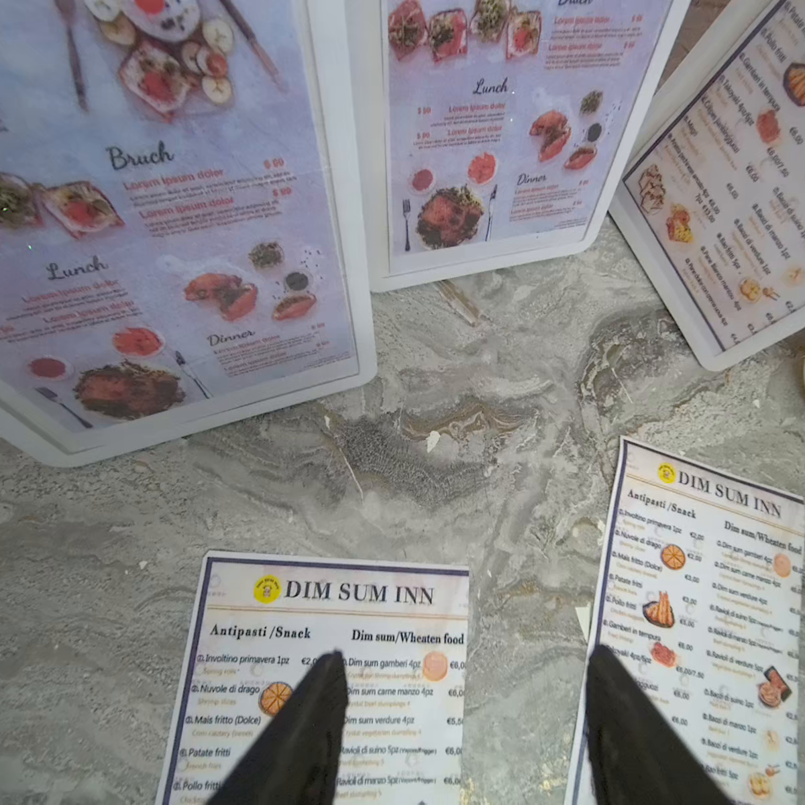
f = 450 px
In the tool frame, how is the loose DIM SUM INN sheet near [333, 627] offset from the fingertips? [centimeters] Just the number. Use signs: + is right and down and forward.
(-6.7, 11.0, 9.8)
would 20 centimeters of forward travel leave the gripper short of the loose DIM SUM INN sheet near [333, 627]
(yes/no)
no
